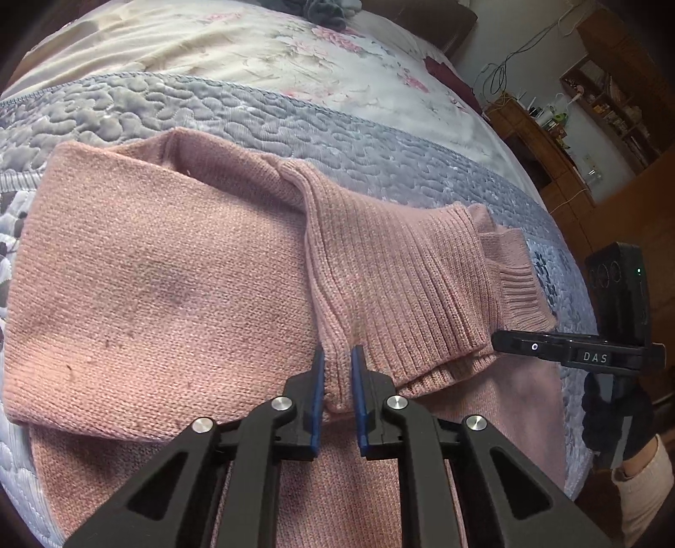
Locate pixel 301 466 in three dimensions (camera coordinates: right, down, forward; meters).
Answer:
(-0.016, 0.082, 0.097)

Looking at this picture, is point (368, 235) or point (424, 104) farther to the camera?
point (424, 104)

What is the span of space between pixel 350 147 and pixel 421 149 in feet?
0.456

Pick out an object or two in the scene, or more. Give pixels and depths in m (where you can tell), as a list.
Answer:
- pink knitted sweater (160, 270): 0.097 m
- floral sheet (236, 47)
- grey quilted bedspread (295, 127): 0.225 m

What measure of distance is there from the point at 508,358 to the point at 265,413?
237 millimetres

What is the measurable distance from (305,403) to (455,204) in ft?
0.755

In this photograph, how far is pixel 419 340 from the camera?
5.47 inches

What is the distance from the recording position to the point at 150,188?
0.106 meters

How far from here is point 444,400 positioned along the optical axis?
0.154 metres

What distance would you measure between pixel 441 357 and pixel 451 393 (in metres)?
0.042

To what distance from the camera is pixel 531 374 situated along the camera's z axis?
0.213 metres

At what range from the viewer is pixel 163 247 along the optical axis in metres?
0.101

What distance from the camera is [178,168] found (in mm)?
130

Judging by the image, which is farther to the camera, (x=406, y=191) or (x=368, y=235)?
(x=406, y=191)

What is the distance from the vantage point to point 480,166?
408mm

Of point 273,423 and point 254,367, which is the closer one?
point 273,423

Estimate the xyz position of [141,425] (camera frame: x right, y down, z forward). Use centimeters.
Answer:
(-6.8, 4.8, 6.1)

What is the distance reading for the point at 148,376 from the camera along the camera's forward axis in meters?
0.074
